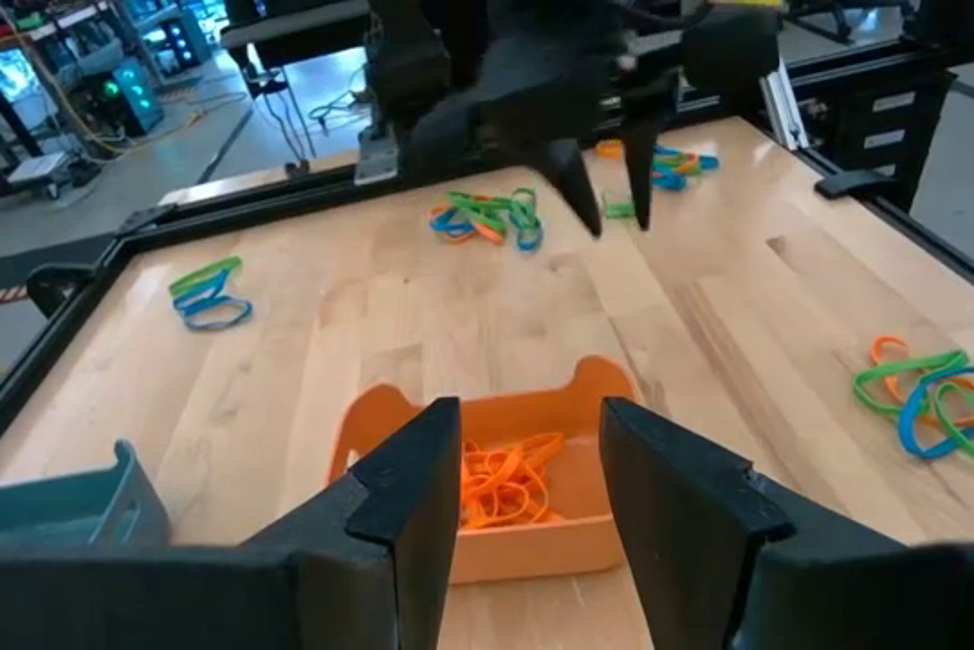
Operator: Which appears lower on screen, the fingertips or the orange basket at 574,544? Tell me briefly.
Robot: The orange basket at 574,544 is lower in the shot.
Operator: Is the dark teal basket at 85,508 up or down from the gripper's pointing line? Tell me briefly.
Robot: Shift down.
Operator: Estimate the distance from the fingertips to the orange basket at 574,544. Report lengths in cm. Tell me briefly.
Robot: I estimate 16.3 cm.
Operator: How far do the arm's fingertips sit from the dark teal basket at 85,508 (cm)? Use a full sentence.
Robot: The fingertips are 37.0 cm from the dark teal basket at 85,508.
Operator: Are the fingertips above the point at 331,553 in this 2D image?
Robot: Yes.
